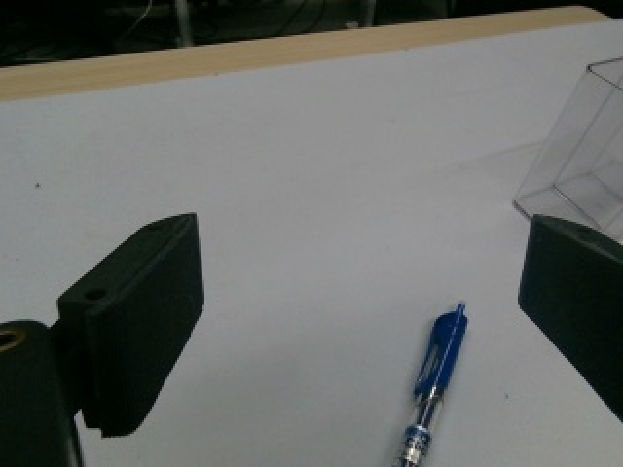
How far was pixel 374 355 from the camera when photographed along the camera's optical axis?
21.4cm

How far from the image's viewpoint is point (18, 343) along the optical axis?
65 mm

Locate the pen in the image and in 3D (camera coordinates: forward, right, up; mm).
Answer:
(435, 376), at (199, 59, -69)

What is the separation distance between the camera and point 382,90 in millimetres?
381

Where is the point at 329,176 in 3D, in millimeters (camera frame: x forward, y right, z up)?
(301, 14, 41)

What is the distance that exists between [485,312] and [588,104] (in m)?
0.13

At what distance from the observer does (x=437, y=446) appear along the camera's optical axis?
7.33 inches

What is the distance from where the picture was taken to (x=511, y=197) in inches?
11.70

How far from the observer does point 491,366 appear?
212 millimetres

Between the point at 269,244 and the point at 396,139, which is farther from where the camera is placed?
the point at 396,139

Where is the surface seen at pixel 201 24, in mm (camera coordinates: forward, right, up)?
(1755, -449, 859)

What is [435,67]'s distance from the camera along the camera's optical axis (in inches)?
16.39

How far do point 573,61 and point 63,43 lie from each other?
159.4cm

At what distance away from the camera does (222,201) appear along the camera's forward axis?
0.28 metres

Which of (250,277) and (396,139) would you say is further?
(396,139)

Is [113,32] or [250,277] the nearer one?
[250,277]

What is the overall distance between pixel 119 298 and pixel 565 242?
0.09 meters

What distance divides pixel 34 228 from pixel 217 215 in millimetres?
105
